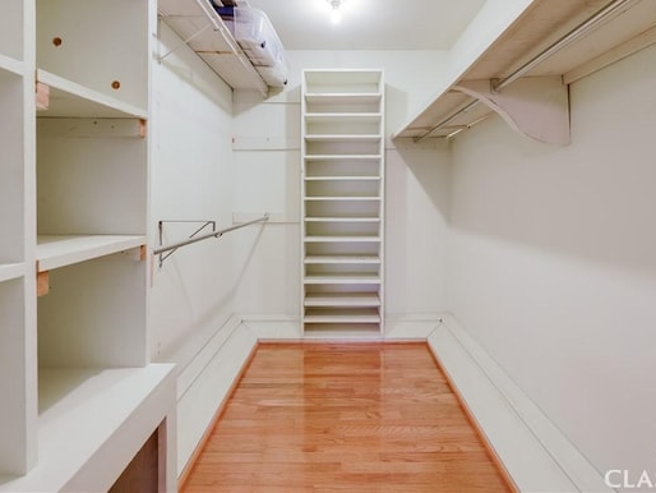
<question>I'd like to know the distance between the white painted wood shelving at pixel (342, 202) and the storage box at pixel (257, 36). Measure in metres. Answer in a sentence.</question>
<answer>My estimate is 1.52 metres.</answer>
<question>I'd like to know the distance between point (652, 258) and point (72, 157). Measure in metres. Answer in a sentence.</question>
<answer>My estimate is 1.95 metres.</answer>
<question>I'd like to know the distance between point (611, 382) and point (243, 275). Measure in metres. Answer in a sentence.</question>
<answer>My estimate is 2.81 metres.</answer>
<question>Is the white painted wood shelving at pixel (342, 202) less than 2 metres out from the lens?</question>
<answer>no</answer>
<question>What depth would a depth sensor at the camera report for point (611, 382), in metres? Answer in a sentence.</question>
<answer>I'd estimate 1.75 metres.</answer>
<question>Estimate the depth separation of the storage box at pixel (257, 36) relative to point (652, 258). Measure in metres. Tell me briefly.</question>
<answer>1.10 metres more distance.</answer>
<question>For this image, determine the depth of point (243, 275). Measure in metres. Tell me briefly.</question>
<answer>About 3.76 metres from the camera.</answer>
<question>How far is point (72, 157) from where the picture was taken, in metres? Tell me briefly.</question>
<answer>Close to 1.35 metres.</answer>
